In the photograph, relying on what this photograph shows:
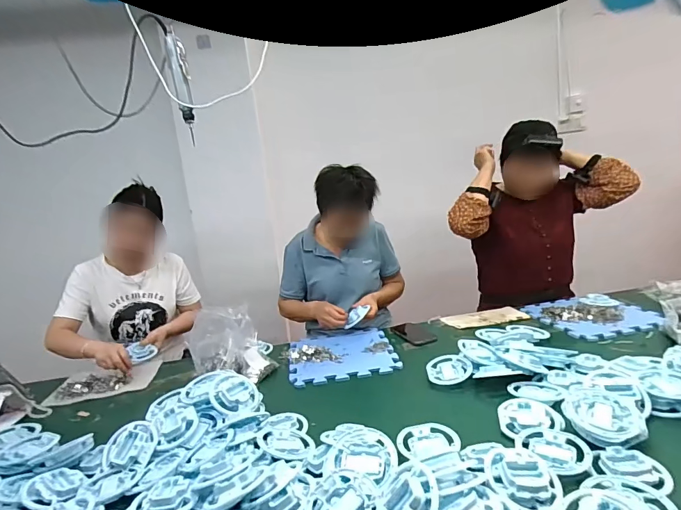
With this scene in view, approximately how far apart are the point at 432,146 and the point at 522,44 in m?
1.25

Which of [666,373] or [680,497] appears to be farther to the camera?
[666,373]

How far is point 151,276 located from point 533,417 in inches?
53.65

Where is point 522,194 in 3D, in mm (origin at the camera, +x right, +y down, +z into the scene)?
(663, -222, 1462)

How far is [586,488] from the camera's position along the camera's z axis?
1.854ft

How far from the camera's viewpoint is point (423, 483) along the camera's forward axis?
0.52 metres

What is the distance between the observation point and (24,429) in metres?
0.98

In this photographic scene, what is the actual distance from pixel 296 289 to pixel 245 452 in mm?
806

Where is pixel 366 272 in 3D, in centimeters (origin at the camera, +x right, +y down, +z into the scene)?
(9.5, 6.4, 142.9)

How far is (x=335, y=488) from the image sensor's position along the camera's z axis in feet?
1.89

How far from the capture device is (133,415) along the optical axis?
1019 mm

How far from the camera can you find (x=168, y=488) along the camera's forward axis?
0.63 meters

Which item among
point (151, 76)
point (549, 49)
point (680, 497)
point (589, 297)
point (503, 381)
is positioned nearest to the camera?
point (680, 497)

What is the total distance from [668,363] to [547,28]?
7.186 feet

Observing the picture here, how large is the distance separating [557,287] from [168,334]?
1447mm

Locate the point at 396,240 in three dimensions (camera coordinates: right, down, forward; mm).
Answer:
(232, -58, 1634)

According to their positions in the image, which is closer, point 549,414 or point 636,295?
point 549,414

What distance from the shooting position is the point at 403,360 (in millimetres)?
1073

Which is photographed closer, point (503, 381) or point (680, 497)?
point (680, 497)

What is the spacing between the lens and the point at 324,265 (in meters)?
1.46

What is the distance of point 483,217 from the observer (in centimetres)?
132.4

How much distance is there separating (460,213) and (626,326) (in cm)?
56.1

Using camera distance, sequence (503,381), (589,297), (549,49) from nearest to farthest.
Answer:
(503,381)
(589,297)
(549,49)
